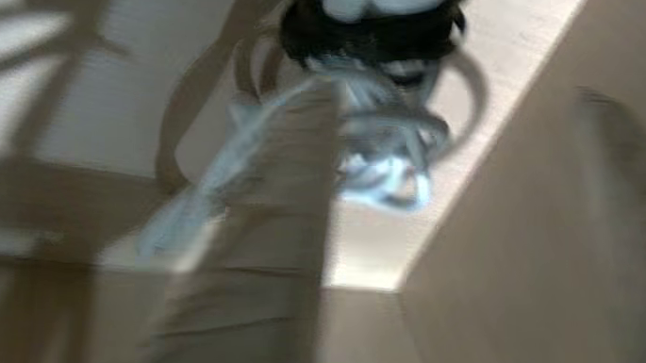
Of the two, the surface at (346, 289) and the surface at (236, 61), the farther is the surface at (346, 289).
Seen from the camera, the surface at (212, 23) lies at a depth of nineteen centimetres.
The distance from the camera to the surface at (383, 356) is twenty-seven centimetres.
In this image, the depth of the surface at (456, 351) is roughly twenty-five centimetres.
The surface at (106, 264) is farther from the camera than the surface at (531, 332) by four centimetres.
